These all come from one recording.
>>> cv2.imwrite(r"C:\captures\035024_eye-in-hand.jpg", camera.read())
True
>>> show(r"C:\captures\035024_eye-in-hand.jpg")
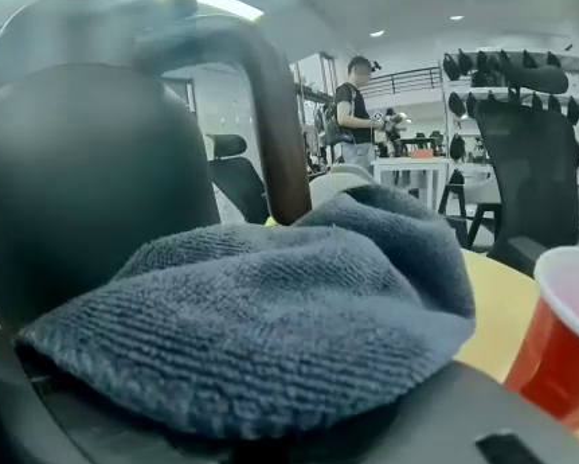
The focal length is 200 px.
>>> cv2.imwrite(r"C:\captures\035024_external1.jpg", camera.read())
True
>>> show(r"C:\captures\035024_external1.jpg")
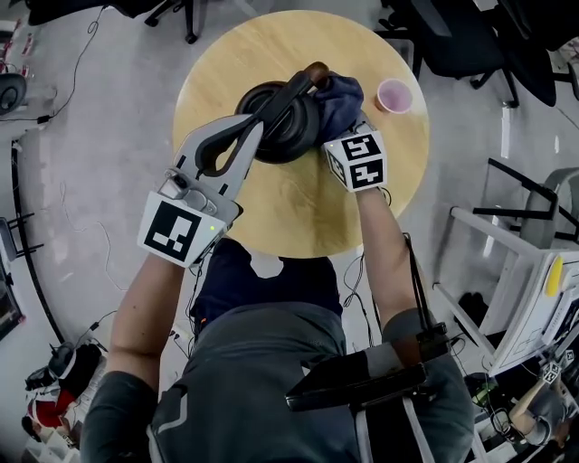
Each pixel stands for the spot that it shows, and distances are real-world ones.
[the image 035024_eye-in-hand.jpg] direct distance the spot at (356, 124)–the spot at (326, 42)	2.2 meters
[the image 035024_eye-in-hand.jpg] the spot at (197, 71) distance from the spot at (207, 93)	0.4 meters
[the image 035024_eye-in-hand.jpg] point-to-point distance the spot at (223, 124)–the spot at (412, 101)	7.3 meters
